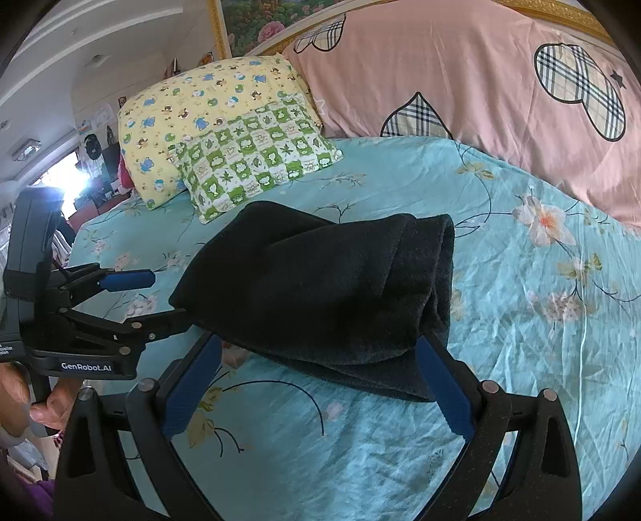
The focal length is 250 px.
Q: For this image, determine the depth of the point at [397, 189].
Options: 37 centimeters | 332 centimeters | 77 centimeters | 160 centimeters
A: 37 centimeters
Q: Let me know the depth of the point at [500, 267].
Options: 12 centimeters | 22 centimeters
A: 22 centimeters
Q: Tell me the depth offset from the point at [327, 196] to the point at [218, 99].
Options: 4 centimeters | 15 centimeters | 2 centimeters | 8 centimeters
A: 8 centimeters
Q: please estimate depth for the point at [310, 279]
Options: 32 centimeters | 17 centimeters
A: 17 centimeters
Q: From the camera, how far is the point at [389, 390]?
Options: 15 centimeters | 7 centimeters | 3 centimeters
A: 15 centimeters
Q: Let me check the distance from the point at [389, 390] to the point at [397, 189].
Options: 32 centimeters | 20 centimeters
A: 32 centimeters
Q: Estimate the camera's range to the point at [496, 338].
Options: 16 centimeters | 36 centimeters | 24 centimeters | 11 centimeters
A: 16 centimeters
